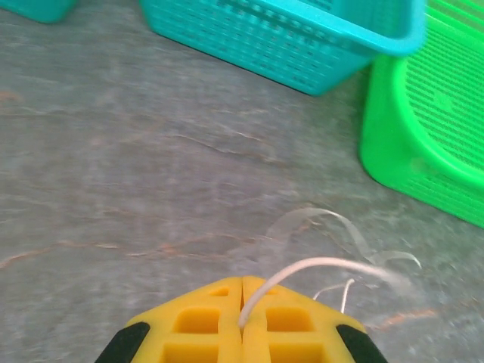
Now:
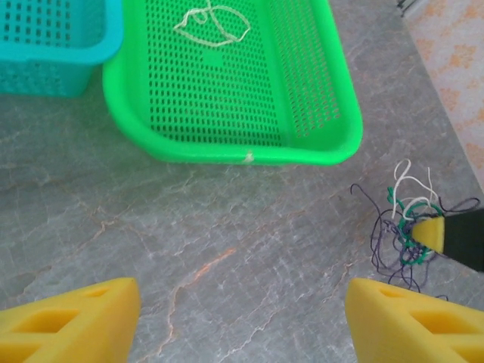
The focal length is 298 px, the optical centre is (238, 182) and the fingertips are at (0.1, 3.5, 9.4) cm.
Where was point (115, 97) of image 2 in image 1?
[401, 92]
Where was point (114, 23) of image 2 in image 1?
[418, 24]
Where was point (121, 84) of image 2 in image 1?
[405, 81]
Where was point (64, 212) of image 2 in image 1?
[278, 195]
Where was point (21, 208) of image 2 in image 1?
[244, 175]
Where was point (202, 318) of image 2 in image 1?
out of view
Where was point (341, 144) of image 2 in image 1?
out of view
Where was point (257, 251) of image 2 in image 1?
[462, 329]
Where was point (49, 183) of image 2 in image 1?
[273, 162]
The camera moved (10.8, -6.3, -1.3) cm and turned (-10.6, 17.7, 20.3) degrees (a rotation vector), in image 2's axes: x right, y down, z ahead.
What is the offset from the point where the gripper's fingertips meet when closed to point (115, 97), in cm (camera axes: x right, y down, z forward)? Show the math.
In image 1: (401, 92)
Lens distortion: small
With the camera's turn undone = (401, 92) rotated by (10.6, -17.7, -20.3) degrees = (257, 4)
Shift in x = 257 − 115 = 142 px
Pixels from centre = 257 − 238 = 19 px
Depth = (focal length × move right − pixels from centre × move ahead) / shift = (298 × 10.8 − 19 × (-1.3)) / 142 = (3218.4 − (-24.7)) / 142 = 3243.1 / 142 = 22.8 cm
Right of the camera = (x − centre x) × depth / focal length = (115 − 238) × 22.8 / 298 = -9.4 cm
Down from the camera = (y − centre y) × depth / focal length = (97 − 182) × 22.8 / 298 = -6.5 cm
Offset = (right, down, depth) − fingertips = (-9.4, -6.5, 22.8) − (0.1, 3.5, 9.4) = (-9.5, -10.0, 13.4) cm
Is that point where the fingertips would close? no
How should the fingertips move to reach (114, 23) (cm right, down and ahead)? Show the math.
In image 1: (418, 24)
Lens distortion: small
With the camera's turn undone = (418, 24) rotated by (10.6, -17.7, -20.3) degrees = (252, -73)
Shift in x = 252 − 114 = 138 px
Pixels from centre = 252 − 238 = 14 px
Depth = (focal length × move right − pixels from centre × move ahead) / shift = (298 × 10.8 − 14 × (-1.3)) / 138 = (3218.4 − (-18.2)) / 138 = 3236.6 / 138 = 23.5 cm
Right of the camera = (x − centre x) × depth / focal length = (114 − 238) × 23.5 / 298 = -9.8 cm
Down from the camera = (y − centre y) × depth / focal length = (23 − 182) × 23.5 / 298 = -12.5 cm
Offset = (right, down, depth) − fingertips = (-9.8, -12.5, 23.5) − (0.1, 3.5, 9.4) = (-9.9, -16.0, 14.1) cm
Is that point where the fingertips would close? no
